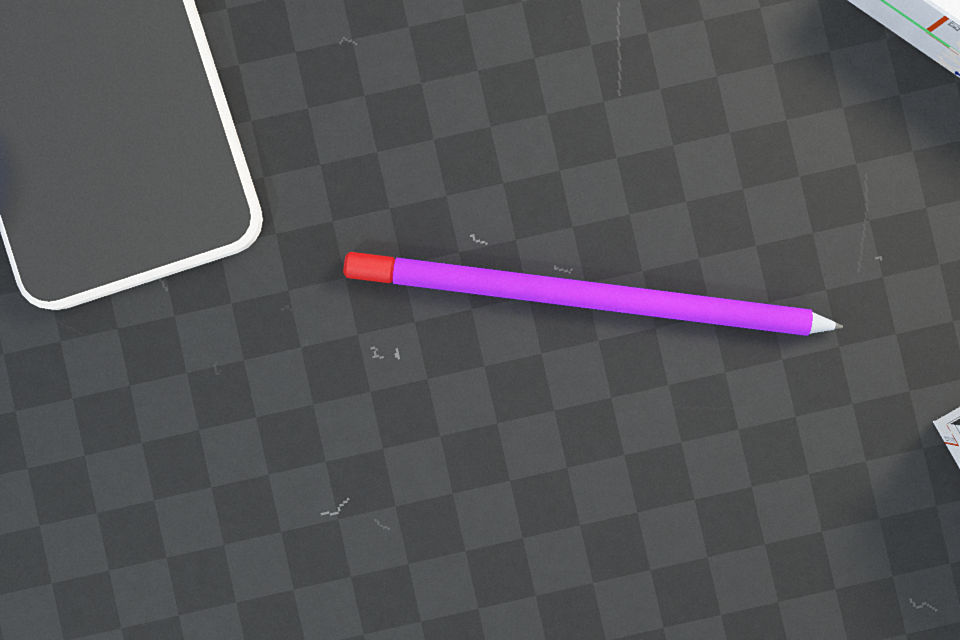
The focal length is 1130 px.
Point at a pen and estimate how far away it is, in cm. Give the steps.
Pixel: (585, 294)
Edge pixels: (344, 264), (842, 326)
Size in the image = sqrt((842 - 344)^2 + (326 - 264)^2) = 502 px
Real size: about 14.6 cm
Depth = focal length * real size / size in the image = 1130 * 14.6 / 502 = 32.9 cm
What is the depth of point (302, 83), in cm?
33.9
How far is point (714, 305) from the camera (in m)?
0.329
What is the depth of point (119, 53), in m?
0.331
